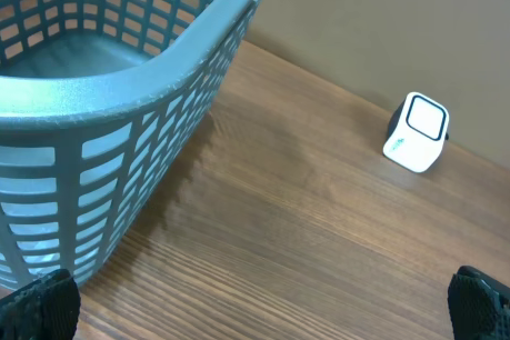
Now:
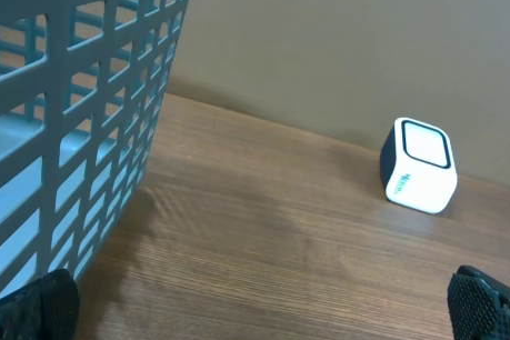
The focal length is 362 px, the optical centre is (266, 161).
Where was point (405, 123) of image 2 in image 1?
[415, 98]
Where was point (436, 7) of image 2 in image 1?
[469, 3]
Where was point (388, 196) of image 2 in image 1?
[384, 151]
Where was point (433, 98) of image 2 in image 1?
[450, 79]
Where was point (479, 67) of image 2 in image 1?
[496, 61]
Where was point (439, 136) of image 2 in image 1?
[441, 112]
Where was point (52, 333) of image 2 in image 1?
on the gripper
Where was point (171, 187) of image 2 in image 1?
[226, 114]
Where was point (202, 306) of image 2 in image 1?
[234, 192]
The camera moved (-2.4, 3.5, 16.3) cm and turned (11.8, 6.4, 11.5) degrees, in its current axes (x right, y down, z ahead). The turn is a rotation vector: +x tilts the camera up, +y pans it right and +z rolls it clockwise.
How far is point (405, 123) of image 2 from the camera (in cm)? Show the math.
In image 1: (415, 98)
Lens distortion: small
Corrected for the turn = (415, 98) rotated by (-11.8, -6.4, -11.5) degrees = (360, 151)
Shift in x = 360 - 405 = -45 px
Pixels from centre = 360 - 266 = 94 px
Depth = (focal length * move right - pixels from centre * move ahead) / shift = (362 * (-2.4) - 94 * 16.3) / (-45) = (-868.8 - 1532.2) / (-45) = -2401 / (-45) = 53.4 cm
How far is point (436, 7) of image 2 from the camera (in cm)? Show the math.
In image 1: (469, 3)
Lens distortion: small
Corrected for the turn = (469, 3) rotated by (-11.8, -6.4, -11.5) degrees = (383, 62)
Shift in y = 62 - 7 = 55 px
Pixels from centre = 62 - 161 = -99 px
Depth = (focal length * move down - pixels from centre * move ahead) / shift = (362 * 3.5 - (-99) * 16.3) / 55 = (1267 - (-1613.7)) / 55 = 2880.7 / 55 = 52.4 cm
